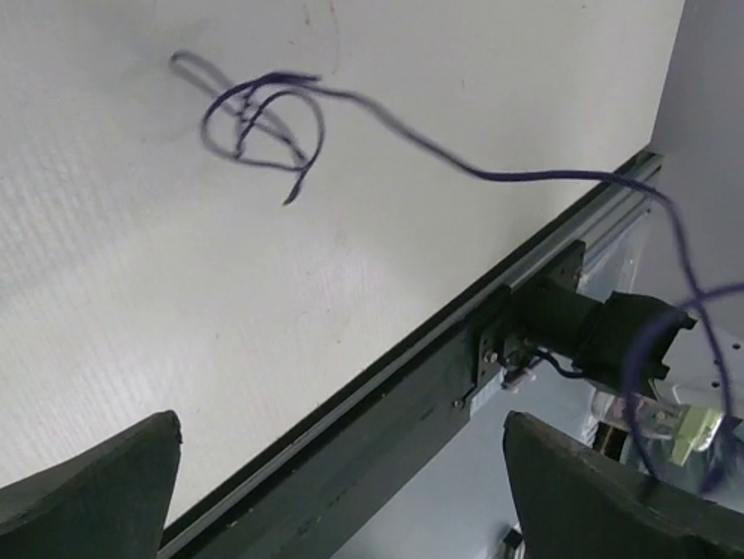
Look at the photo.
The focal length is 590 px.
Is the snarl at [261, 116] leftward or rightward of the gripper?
left

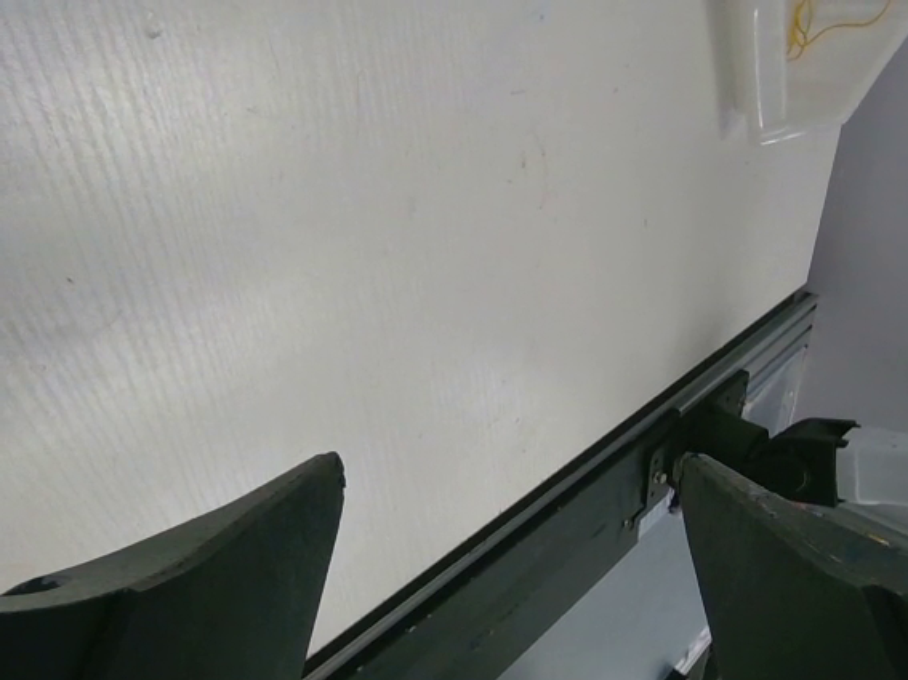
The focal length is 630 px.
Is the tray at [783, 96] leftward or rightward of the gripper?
right

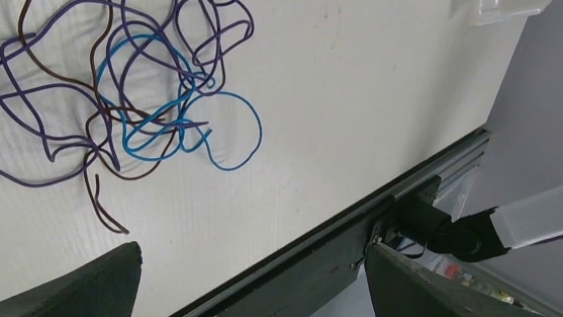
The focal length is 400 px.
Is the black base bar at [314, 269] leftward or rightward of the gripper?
right

